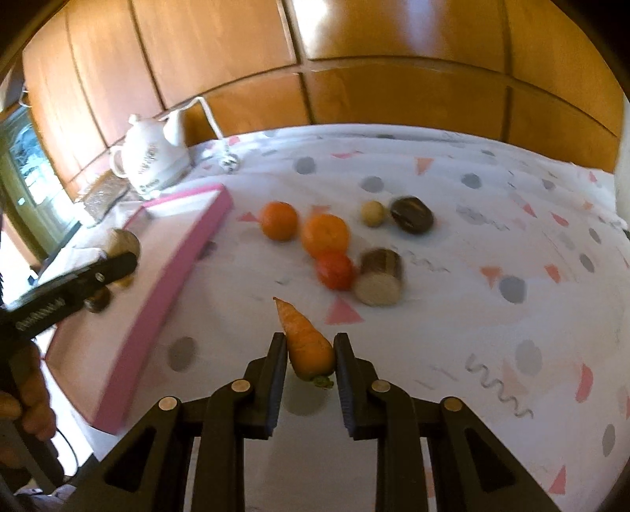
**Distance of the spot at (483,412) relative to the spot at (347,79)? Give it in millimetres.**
492 mm.

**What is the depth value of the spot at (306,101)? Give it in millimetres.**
382 mm.

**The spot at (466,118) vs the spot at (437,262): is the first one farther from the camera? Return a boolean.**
True

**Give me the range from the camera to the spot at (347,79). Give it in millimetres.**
327 mm.

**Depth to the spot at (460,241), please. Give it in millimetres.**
200 mm.

